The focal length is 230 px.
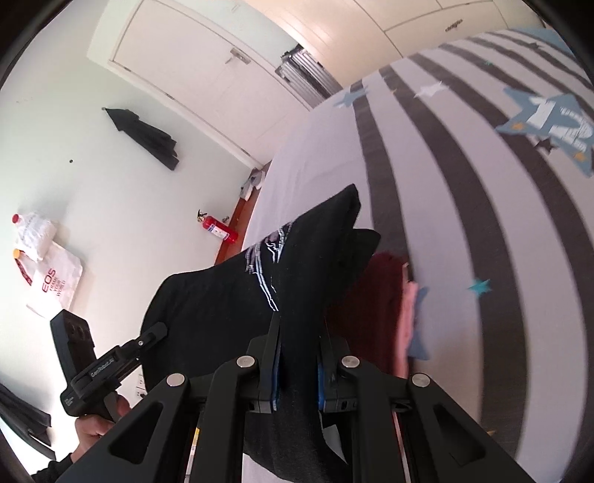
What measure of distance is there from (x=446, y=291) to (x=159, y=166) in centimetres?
186.7

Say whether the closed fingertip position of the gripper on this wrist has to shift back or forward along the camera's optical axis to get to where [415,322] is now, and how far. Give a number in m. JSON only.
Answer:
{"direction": "forward", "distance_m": 0.032}

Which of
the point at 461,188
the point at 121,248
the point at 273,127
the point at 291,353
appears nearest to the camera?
the point at 291,353

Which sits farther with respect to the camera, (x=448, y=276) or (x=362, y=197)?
(x=362, y=197)

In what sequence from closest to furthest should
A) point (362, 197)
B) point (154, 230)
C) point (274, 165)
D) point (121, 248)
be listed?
point (362, 197), point (274, 165), point (121, 248), point (154, 230)

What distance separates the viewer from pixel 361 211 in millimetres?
266

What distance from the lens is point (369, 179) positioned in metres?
0.281

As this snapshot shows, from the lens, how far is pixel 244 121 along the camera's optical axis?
5.536 ft

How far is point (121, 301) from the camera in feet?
3.384

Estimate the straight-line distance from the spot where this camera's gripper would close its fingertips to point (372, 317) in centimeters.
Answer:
5.8

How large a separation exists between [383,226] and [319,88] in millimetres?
1219

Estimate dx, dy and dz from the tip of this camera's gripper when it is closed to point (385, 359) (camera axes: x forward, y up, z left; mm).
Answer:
(10, -37, -59)

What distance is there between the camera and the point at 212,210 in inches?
67.45

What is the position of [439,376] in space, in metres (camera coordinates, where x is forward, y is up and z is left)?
(0.126, -0.089, -0.102)

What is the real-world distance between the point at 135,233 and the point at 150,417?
1.543 m

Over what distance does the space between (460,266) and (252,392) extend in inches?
6.90

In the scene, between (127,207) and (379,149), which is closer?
(379,149)

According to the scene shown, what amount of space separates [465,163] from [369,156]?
149 mm

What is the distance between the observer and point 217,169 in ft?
6.013

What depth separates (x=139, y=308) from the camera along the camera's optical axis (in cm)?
111.0

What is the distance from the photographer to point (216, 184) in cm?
179.7

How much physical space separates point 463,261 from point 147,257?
1544 mm

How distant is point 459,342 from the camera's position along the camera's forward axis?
0.127m

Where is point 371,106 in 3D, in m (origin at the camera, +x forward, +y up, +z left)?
(0.371, 0.293, -0.146)

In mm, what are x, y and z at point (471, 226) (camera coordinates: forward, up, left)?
(157, 24, -151)

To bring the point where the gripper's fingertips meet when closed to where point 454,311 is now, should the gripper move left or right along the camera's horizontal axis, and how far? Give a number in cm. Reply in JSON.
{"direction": "right", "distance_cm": 11.8}

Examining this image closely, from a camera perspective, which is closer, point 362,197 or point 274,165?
point 362,197
